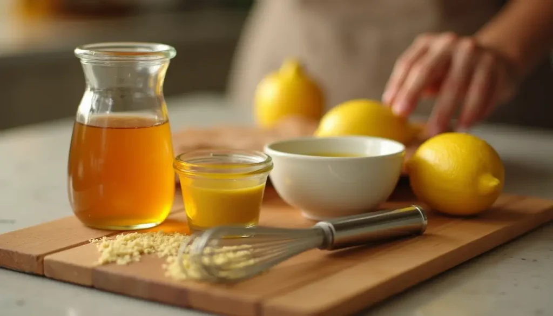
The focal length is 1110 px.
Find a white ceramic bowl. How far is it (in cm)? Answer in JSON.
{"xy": [335, 174], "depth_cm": 86.4}
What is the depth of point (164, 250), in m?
0.78
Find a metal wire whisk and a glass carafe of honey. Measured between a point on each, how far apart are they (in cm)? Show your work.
Metal wire whisk: at (290, 243), depth ≈ 76.7 cm
Glass carafe of honey: at (122, 137), depth ≈ 83.3 cm
Offset across the image ≈ 14.5 cm
Depth offset = 83.3 - 76.7 = 6.6 cm
Distance = √(offset across the image² + depth offset²) = √(14.5² + 6.6²) = 15.9 cm
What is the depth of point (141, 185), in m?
0.84
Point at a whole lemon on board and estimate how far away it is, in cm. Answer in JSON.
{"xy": [366, 122], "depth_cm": 102.7}
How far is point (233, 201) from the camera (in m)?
0.82
